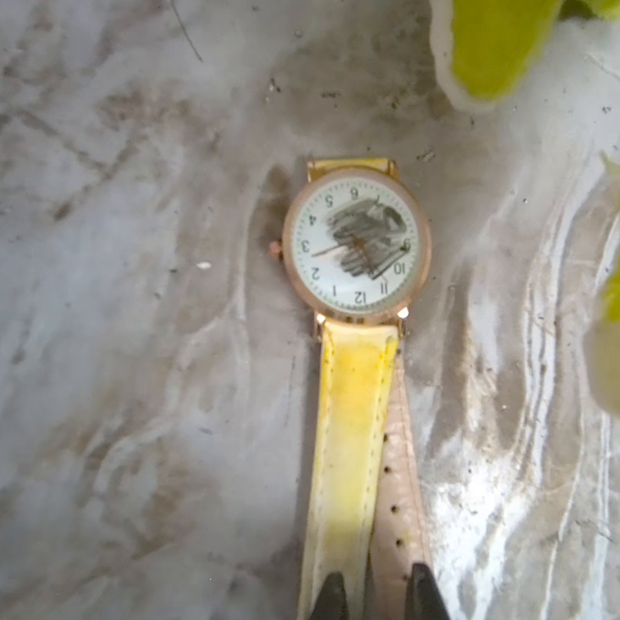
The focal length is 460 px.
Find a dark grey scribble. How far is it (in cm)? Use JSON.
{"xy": [366, 226], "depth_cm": 9.7}
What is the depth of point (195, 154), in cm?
9.6
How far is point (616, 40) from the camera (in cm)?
13.0
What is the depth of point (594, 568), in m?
0.116
